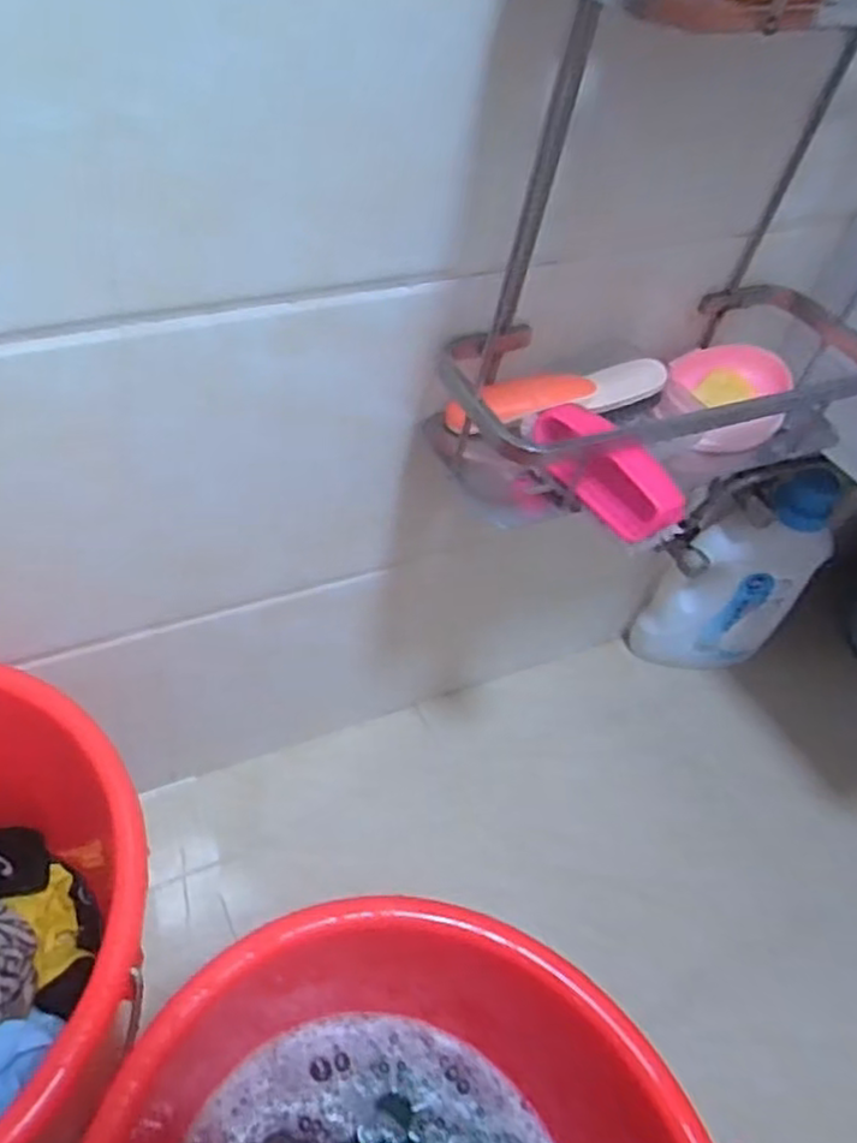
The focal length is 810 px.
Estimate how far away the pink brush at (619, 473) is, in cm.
57.3
